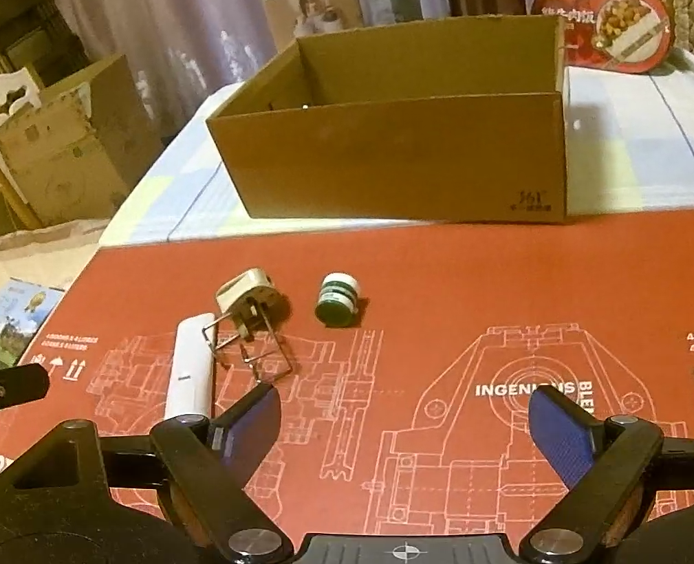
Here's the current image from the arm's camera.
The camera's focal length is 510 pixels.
Q: Depth estimate for the spot at pixel (x=33, y=382), please. (in cm)
A: 22.8
Q: the spot at pixel (x=332, y=7) vs the spot at pixel (x=175, y=282), which is further away
A: spot at pixel (x=332, y=7)
Q: am i right that the spot at pixel (x=405, y=53) is further from camera than the spot at pixel (x=472, y=233)
True or false?
A: True
